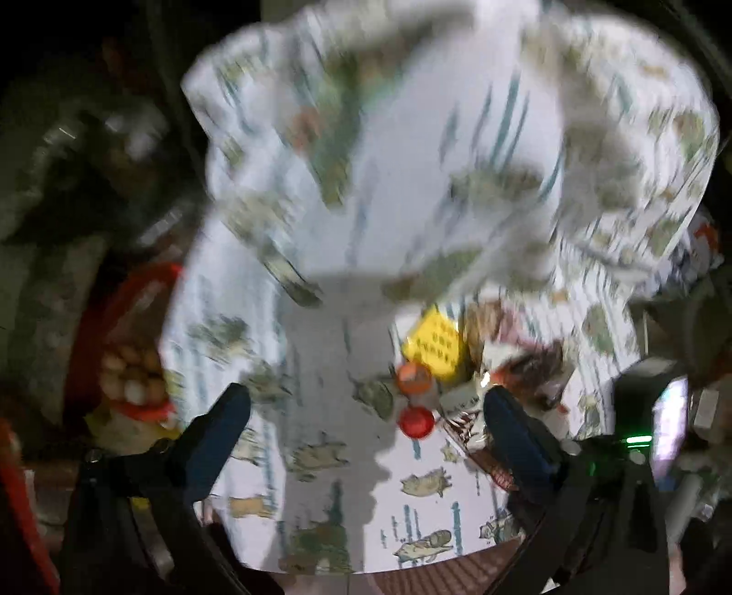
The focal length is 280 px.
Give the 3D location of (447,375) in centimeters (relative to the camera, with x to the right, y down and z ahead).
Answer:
(7.7, 6.6, 24.8)

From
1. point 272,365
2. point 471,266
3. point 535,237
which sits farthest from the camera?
point 272,365

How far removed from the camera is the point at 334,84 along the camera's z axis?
0.096 metres

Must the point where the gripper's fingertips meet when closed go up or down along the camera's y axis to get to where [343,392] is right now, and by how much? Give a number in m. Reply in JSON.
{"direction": "down", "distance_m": 0.041}

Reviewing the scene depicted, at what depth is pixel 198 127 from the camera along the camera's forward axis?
257 millimetres

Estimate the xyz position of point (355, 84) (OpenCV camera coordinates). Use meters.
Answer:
(-0.004, -0.090, 0.089)

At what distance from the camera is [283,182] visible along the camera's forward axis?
137 millimetres

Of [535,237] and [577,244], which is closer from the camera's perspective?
[535,237]

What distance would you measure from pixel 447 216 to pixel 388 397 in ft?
0.555

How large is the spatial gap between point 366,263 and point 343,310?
2.66 inches

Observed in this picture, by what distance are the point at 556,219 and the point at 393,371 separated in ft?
0.595

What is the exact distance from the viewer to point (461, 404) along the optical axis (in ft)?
0.648

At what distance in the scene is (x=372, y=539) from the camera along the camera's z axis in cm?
18.1

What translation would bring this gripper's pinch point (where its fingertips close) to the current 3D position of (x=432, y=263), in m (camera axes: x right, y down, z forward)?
(0.040, -0.059, 0.032)

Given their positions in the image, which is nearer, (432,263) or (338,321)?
(432,263)

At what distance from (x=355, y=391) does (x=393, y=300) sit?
9.0cm

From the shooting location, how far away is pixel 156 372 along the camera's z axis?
1.179 feet

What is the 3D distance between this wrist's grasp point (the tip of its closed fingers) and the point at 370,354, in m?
0.121

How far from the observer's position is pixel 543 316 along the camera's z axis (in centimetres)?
28.4

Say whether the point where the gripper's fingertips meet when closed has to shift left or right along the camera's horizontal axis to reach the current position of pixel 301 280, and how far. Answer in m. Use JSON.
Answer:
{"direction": "left", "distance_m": 0.038}

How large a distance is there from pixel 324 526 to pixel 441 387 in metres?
0.165

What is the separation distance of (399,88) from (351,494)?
0.870 feet

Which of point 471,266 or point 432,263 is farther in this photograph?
point 471,266

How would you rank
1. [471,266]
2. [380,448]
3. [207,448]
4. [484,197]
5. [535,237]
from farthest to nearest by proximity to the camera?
1. [380,448]
2. [471,266]
3. [535,237]
4. [484,197]
5. [207,448]

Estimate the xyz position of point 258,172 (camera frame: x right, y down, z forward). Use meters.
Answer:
(-0.056, -0.070, 0.129)

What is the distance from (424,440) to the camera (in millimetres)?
223

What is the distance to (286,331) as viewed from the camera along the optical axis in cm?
23.5
